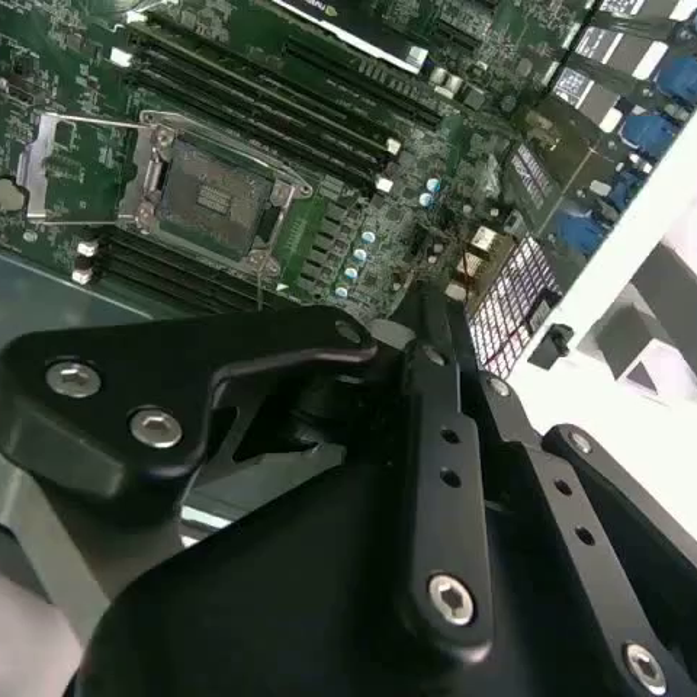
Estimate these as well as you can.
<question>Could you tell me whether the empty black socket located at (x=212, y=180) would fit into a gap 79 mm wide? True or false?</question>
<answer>true</answer>
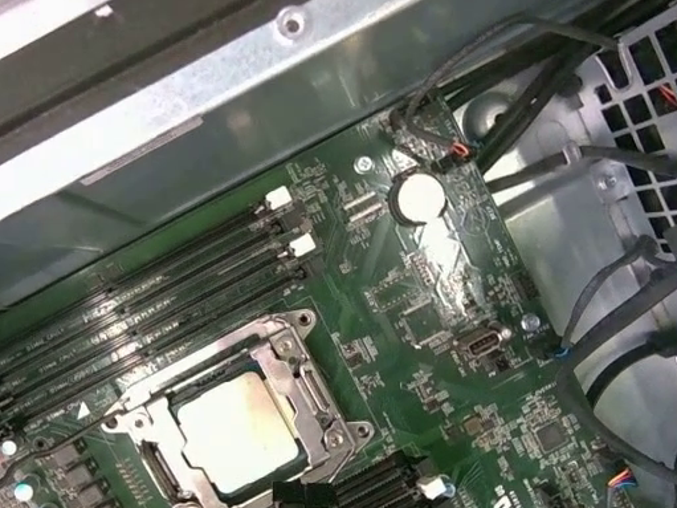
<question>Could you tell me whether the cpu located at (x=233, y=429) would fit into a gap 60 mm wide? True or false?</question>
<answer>true</answer>
